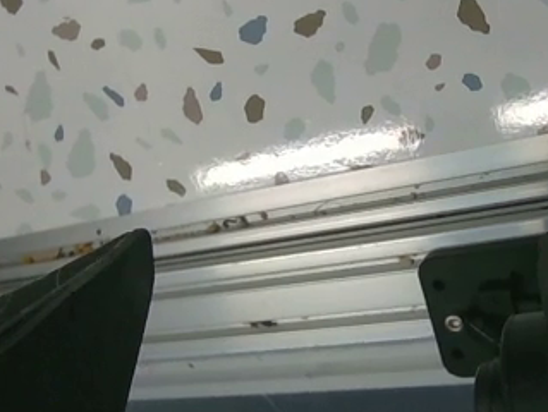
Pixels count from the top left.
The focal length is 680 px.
the spot at pixel (277, 378) depth estimate (cm): 42
Distance (the spot at pixel (71, 266), the spot at pixel (40, 131)) (cm): 34
range to the spot at pixel (71, 266) (cm): 12
depth at the spot at pixel (6, 163) (cm): 47
deeper of the spot at pixel (45, 335) and the spot at pixel (316, 62): spot at pixel (316, 62)
